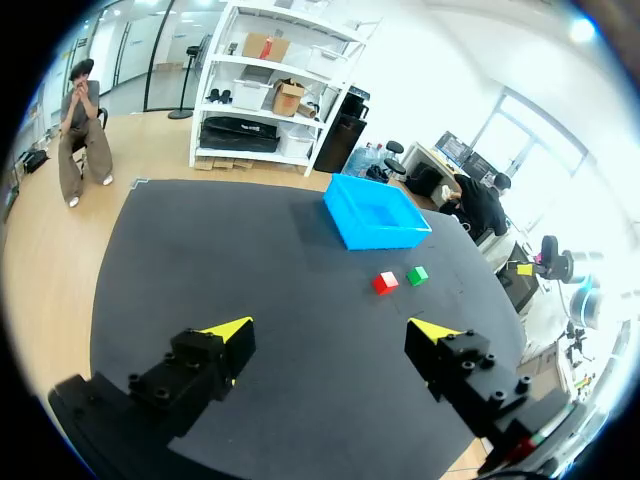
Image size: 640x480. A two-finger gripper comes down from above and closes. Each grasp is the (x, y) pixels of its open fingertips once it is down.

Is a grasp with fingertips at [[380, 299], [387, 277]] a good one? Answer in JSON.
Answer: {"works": true}

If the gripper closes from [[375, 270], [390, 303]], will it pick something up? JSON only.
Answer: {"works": true}

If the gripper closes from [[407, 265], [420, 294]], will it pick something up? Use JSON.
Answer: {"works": true}

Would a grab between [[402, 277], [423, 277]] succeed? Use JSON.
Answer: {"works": true}

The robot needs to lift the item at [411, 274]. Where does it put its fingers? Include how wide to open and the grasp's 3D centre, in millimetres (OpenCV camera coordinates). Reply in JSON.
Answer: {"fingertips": [[403, 266], [425, 291]], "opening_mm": 76, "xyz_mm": [186, 76, 431]}

